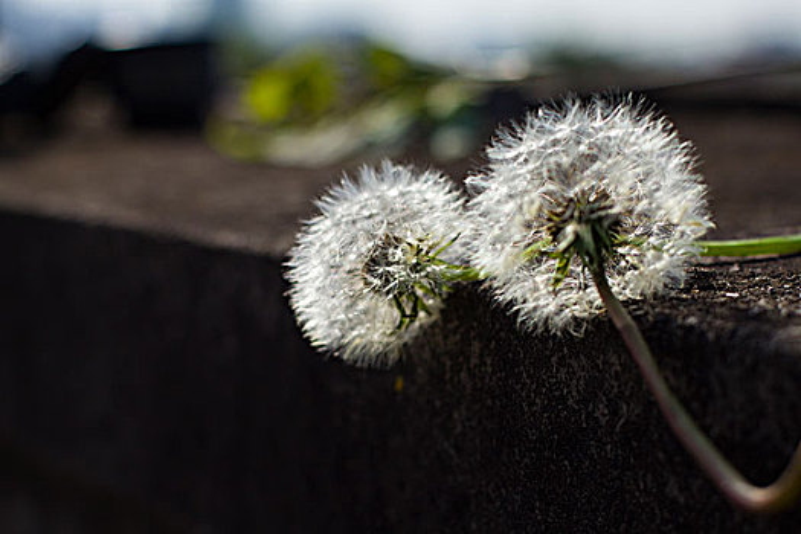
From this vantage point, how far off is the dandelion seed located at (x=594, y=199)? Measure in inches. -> 9.3
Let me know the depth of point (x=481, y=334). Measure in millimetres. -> 258
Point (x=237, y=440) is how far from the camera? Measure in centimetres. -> 30.4
